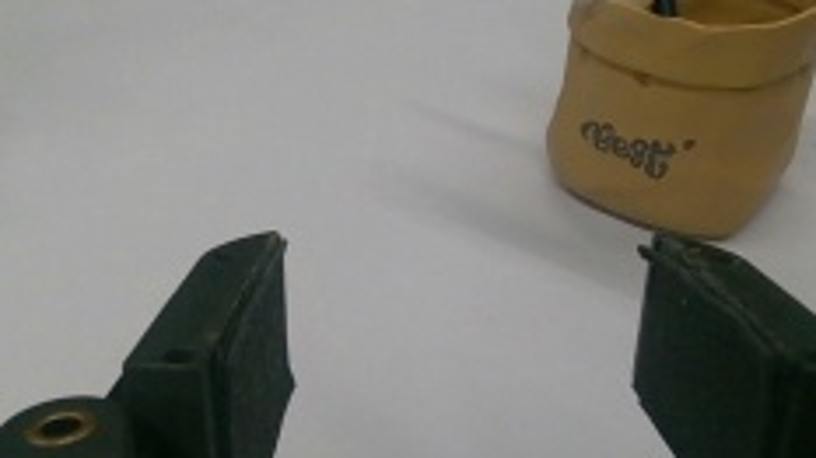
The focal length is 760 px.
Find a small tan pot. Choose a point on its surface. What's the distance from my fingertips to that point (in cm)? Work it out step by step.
Where the fingertips would meet: at (465, 320), depth ≈ 11.2 cm
Small tan pot: at (670, 141), depth ≈ 23.4 cm
Ahead = object depth - fingertip depth = 23.4 - 11.2 = 12.2 cm
Right of the fingertips ≈ 7.3 cm
Down from the fingertips ≈ -4.8 cm
Total distance = √(ahead² + right² + down²) = √(12.2² + 7.3² + (-4.8)²) = 15.0 cm
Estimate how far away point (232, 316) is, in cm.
8.2
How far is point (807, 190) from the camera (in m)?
0.273
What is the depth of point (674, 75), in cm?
22.0
